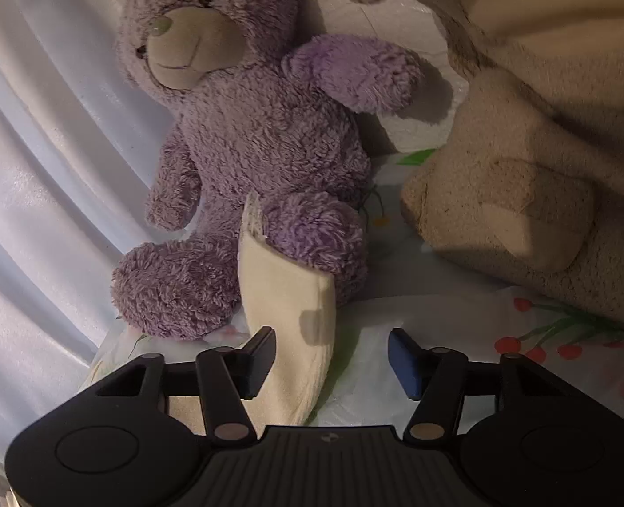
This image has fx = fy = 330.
1. Please report how much more distance separates the camera from the point at (57,348) than from the purple teddy bear at (259,134). Measure in m. A rough figure will do. Just the number.
0.13
2. Checking: how far is the point at (501,276) from my camera right now? Measure in m. A rough figure will do. Just the number.
0.15
3. does the camera sit more than 0.2 meters from the sheet at (548,334)
(yes/no)
No
4. Between the large beige plush toy at (548,178) and the point at (371,77), which is nearer the lens?
large beige plush toy at (548,178)
5. Can you measure the point at (53,248) to the sheet at (548,334)? Measure in m. A rough figure will do. Just the number.
0.52
6. Could you check which is nearer to the camera, the point at (53,248) or the point at (461,303)?
point at (461,303)
